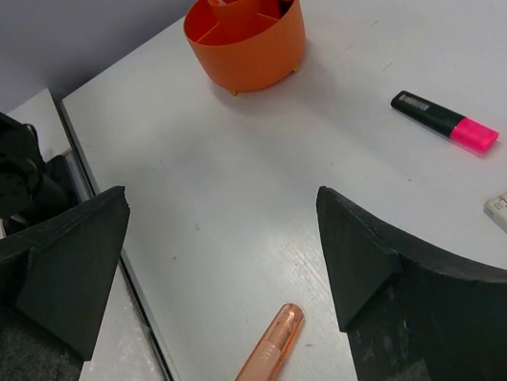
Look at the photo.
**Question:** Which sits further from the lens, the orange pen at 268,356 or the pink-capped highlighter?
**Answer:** the pink-capped highlighter

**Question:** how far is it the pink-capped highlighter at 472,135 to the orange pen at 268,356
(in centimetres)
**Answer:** around 27.0 centimetres

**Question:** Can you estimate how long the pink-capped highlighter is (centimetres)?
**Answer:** around 10.3 centimetres

